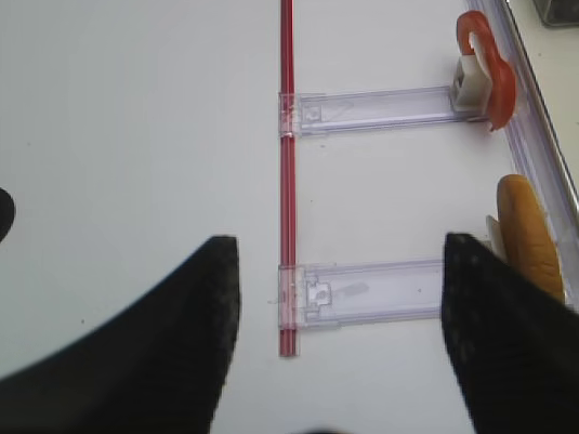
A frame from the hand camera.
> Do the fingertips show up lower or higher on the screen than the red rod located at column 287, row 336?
Higher
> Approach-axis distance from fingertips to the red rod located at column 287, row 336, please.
0.154 meters
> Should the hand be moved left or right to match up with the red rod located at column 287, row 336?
Left
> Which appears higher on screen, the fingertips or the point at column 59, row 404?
The fingertips
